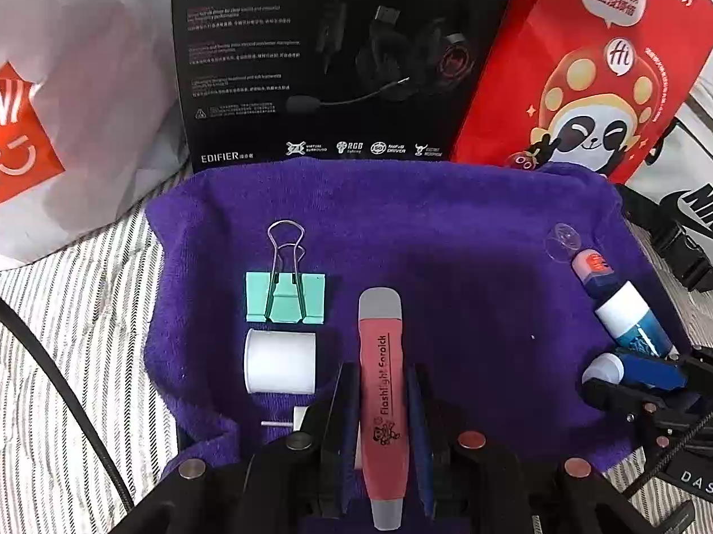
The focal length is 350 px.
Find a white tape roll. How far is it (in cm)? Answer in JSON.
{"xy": [280, 362], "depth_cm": 14.1}
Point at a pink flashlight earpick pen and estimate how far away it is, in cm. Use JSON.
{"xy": [381, 345], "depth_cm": 12.2}
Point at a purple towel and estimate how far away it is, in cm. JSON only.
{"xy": [444, 231], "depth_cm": 23.6}
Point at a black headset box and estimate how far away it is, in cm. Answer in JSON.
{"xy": [331, 34], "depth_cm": 16.7}
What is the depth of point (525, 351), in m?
0.20
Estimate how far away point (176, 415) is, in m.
0.11
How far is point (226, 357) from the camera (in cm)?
15.3
